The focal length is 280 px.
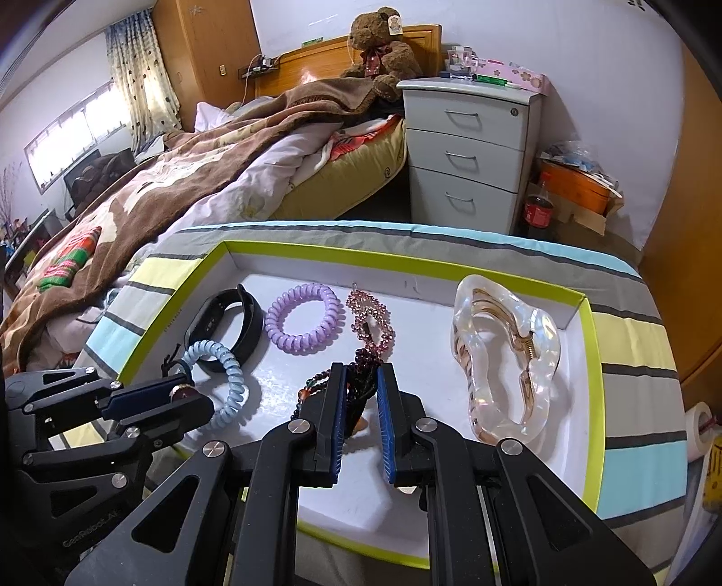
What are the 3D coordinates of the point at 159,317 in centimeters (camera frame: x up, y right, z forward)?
(-1.1, -14.7, 16.7)

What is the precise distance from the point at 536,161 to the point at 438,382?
104.6 cm

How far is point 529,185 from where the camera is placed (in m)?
0.754

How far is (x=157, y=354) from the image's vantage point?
0.541 feet

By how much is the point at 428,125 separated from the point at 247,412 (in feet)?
2.865

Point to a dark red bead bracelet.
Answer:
(361, 360)

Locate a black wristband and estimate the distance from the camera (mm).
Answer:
(225, 325), 192 mm

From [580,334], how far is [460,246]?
0.120m

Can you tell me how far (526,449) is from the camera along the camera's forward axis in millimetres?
62

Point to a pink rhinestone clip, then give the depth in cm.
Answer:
(372, 319), 17.3 cm

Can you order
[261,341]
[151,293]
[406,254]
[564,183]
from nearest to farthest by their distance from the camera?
1. [261,341]
2. [406,254]
3. [151,293]
4. [564,183]

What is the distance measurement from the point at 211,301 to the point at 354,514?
6.59 inches

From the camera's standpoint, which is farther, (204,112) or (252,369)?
(204,112)

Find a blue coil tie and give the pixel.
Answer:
(225, 374)

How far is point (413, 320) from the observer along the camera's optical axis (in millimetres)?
175

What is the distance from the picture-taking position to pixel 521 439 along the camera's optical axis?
9.1 cm

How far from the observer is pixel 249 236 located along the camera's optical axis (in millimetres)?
271

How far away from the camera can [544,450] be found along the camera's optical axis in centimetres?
10.7

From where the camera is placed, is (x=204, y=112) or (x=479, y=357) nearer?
(x=479, y=357)

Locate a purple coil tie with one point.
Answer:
(302, 319)

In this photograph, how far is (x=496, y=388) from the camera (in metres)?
0.137

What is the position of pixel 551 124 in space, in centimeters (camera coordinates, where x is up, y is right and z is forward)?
(69.9, 75.5, 72.0)
